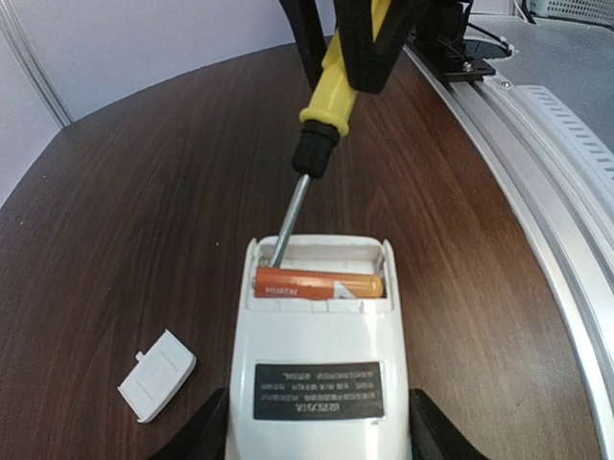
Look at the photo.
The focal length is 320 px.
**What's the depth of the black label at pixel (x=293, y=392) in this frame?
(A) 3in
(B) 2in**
A

